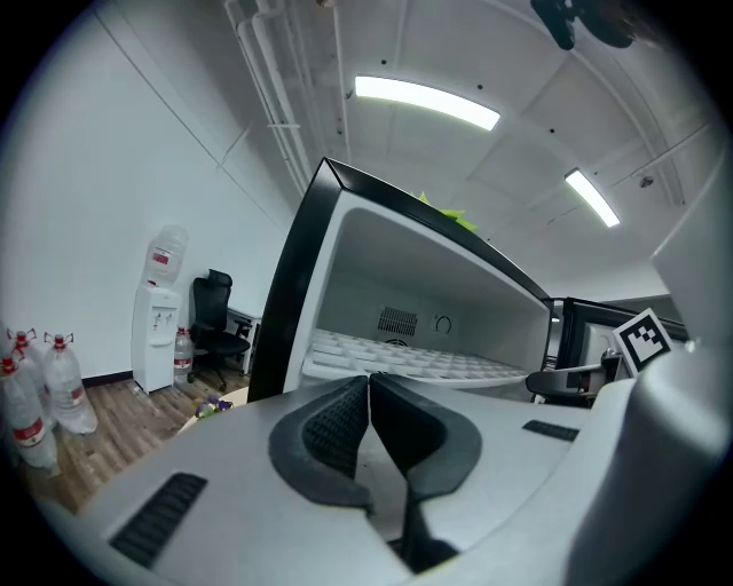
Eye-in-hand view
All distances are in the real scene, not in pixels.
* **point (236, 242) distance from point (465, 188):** 13ft.
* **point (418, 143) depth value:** 7ft.
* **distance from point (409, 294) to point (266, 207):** 9ft.
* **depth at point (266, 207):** 7ft.
